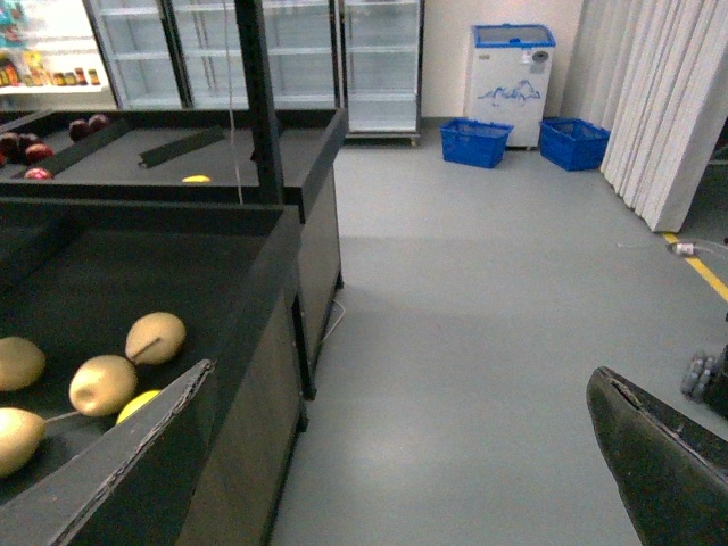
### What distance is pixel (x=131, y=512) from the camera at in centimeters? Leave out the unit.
7.0

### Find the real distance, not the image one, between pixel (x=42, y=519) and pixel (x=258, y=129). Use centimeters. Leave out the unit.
98.1

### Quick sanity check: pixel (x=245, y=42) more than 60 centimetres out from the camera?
yes

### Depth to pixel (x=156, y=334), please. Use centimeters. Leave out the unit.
67.6

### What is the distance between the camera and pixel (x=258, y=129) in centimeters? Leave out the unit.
95.8

